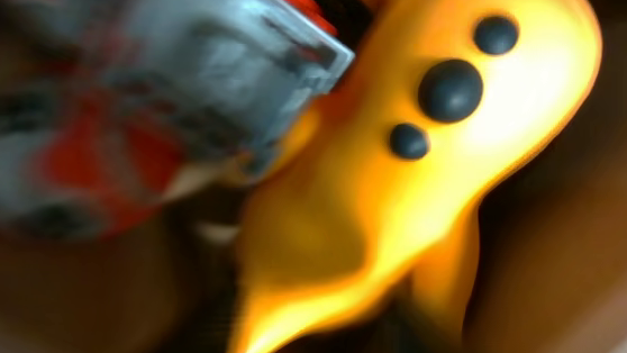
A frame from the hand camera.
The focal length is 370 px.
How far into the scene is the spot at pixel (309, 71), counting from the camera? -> Its depth is about 7.8 cm.
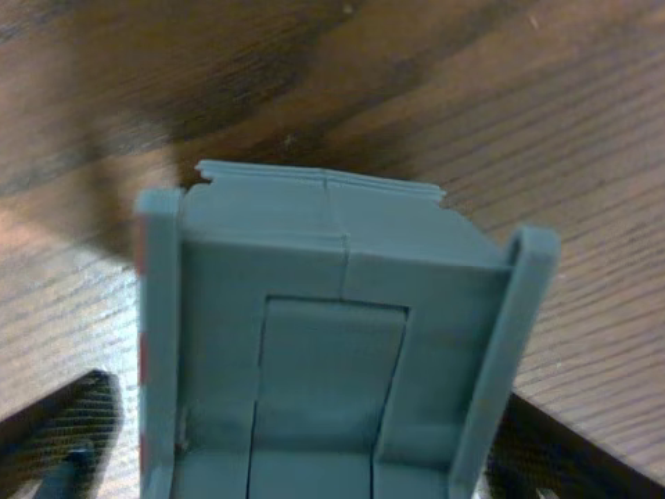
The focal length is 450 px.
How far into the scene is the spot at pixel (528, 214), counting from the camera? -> Its depth is about 12.3 cm.
